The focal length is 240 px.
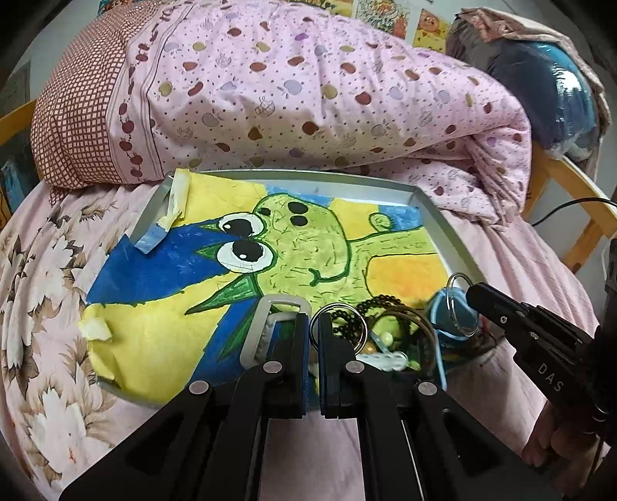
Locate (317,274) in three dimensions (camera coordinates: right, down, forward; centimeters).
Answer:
(0.8, 1.4, 21.9)

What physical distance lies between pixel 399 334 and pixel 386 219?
173 mm

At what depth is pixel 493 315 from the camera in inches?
4.85

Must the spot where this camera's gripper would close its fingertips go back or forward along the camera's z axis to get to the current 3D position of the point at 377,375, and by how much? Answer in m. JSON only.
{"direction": "back", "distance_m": 0.058}

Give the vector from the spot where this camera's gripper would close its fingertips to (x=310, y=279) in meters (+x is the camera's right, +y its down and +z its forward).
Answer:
(0.001, -0.017, 0.083)

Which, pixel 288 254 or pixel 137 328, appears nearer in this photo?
pixel 137 328

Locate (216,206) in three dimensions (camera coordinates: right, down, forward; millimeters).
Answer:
(-108, -62, 256)

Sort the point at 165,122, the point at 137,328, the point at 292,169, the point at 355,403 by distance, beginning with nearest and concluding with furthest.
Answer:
the point at 355,403 → the point at 137,328 → the point at 165,122 → the point at 292,169

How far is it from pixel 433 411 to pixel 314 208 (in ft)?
0.840

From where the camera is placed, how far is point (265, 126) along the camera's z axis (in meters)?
0.228

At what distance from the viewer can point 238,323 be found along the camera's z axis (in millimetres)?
173

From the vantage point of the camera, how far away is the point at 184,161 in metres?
0.247

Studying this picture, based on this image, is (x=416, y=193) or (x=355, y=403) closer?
(x=355, y=403)

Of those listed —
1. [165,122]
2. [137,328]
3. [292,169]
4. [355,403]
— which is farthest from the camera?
[292,169]

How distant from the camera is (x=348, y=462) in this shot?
0.372ft

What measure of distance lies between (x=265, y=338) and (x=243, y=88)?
24.3 centimetres

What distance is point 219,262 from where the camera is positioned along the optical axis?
0.687 feet

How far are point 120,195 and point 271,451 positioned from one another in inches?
13.88

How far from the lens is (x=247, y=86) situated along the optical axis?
0.196m

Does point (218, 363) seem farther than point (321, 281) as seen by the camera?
No

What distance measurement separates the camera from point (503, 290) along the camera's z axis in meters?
0.238

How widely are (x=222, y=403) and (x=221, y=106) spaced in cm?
25.1

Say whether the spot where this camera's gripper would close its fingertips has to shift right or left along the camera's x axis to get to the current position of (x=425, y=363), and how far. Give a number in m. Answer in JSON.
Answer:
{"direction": "right", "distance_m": 0.076}

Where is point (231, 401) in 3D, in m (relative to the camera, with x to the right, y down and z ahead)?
(-0.024, 0.043, 0.060)

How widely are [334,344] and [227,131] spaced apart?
244mm

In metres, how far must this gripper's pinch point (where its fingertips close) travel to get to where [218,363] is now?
0.078

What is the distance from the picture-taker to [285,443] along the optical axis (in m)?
0.119
